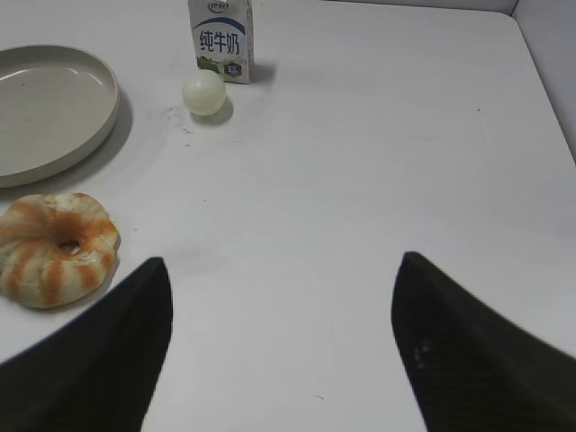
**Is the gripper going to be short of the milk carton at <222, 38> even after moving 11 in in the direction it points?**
Yes

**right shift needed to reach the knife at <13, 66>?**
The camera can't see the knife from here.

